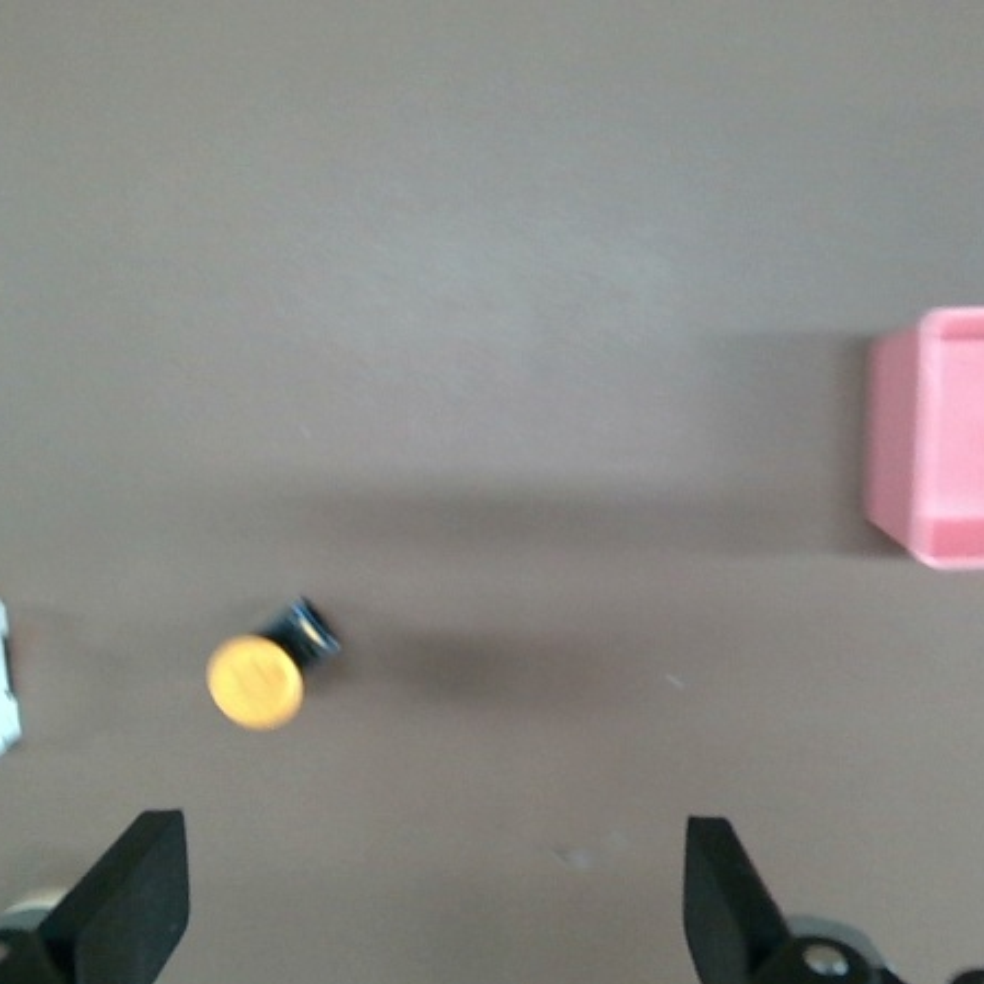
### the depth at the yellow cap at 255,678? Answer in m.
0.363

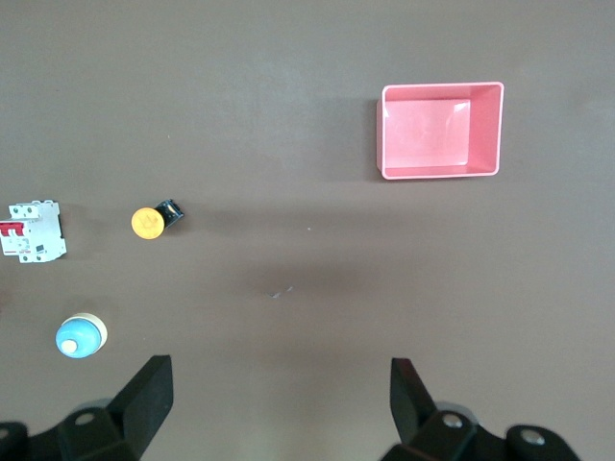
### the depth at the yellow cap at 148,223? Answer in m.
0.446

